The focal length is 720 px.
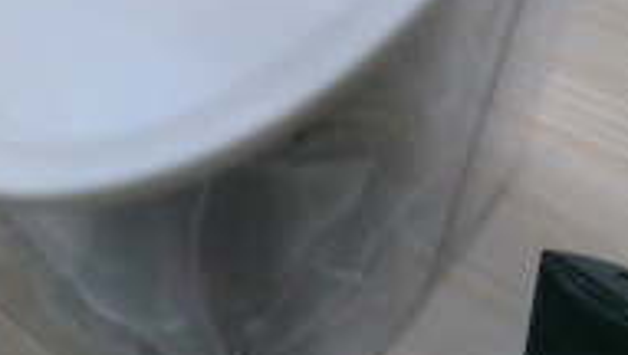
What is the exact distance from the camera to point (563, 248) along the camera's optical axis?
0.205m

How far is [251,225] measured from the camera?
4.04 inches

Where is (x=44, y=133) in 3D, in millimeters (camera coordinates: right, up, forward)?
(-31, 5, 79)

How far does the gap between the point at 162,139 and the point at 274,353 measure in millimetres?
65

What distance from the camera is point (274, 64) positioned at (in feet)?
0.271

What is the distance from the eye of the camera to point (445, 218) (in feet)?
0.541

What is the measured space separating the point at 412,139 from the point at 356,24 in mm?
39

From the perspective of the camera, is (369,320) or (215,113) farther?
(369,320)

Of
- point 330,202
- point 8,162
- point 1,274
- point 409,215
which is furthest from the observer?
point 1,274

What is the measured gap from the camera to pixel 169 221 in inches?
3.91

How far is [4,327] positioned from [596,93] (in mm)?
193

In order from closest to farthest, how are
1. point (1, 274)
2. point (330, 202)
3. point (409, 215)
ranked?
point (330, 202) < point (409, 215) < point (1, 274)

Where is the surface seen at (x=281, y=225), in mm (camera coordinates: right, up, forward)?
(-5, -7, 106)

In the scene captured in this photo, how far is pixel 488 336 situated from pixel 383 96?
0.102m

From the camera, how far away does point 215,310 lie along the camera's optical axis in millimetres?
112

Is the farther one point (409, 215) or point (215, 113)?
point (409, 215)

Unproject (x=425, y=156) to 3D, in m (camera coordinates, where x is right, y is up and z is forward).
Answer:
(0.019, 0.003, 0.130)

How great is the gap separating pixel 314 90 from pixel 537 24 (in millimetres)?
206

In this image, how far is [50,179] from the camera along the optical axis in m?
0.075

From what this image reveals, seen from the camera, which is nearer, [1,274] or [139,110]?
[139,110]

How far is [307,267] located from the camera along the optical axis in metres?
0.117

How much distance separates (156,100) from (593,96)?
0.193m

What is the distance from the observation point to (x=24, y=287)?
178mm
